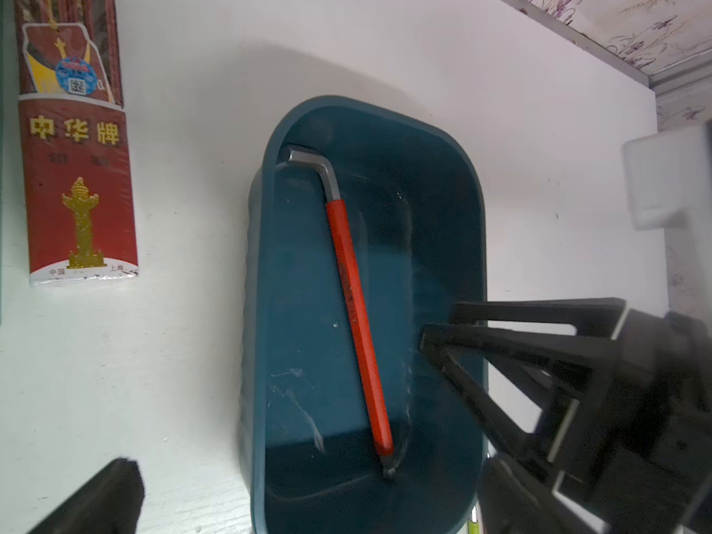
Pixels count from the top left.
Which object lies further away from the lens, the surface at column 202, row 330 or the surface at column 710, row 99?
The surface at column 710, row 99.
closer one? the surface at column 3, row 390 / the surface at column 678, row 475
The surface at column 678, row 475.
camera to the surface at column 219, row 498 distance pls
I need it in mm. A rough figure will do. Say it as you would aloud.
Two hundred thirteen millimetres.
